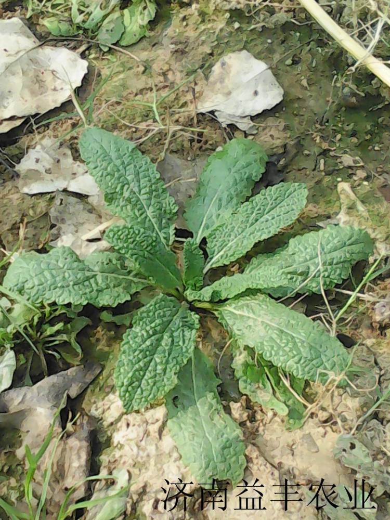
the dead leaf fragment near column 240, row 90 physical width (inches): 1.9
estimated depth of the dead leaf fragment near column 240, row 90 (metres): 0.489
